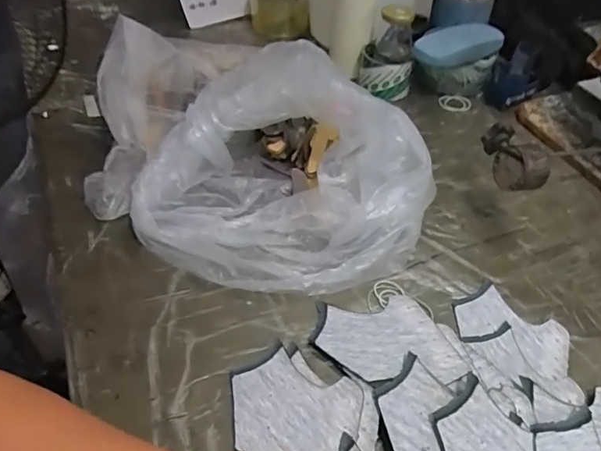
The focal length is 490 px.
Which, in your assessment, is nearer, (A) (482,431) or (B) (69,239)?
(A) (482,431)

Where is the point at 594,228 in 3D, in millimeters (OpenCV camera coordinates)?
(355, 3, 563)

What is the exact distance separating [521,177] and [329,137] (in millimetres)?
229

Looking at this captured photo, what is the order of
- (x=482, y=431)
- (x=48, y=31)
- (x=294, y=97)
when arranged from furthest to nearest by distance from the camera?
(x=48, y=31) > (x=294, y=97) > (x=482, y=431)

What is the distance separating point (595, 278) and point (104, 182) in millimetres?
557

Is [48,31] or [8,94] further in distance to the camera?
[8,94]

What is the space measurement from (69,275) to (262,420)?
25.6 cm

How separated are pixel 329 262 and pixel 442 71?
406 millimetres

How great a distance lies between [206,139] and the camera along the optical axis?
54.8 cm

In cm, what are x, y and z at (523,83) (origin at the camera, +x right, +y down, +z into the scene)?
(33.5, -21.3, 71.8)

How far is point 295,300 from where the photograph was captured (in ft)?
1.589

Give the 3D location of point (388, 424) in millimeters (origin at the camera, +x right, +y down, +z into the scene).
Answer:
(70, 158, 379)

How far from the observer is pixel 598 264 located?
1.702 ft

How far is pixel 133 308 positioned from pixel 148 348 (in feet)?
0.162

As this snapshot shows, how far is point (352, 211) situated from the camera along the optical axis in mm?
517

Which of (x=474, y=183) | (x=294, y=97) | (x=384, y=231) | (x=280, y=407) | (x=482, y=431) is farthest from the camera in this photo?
(x=474, y=183)

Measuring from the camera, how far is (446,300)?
487mm

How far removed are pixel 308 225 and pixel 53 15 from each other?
597 millimetres

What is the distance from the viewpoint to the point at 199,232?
53.3 cm

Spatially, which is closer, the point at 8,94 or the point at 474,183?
the point at 474,183

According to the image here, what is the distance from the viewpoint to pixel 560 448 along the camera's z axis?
0.355 m

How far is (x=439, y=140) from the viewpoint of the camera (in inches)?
27.33

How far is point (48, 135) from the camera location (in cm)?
66.3
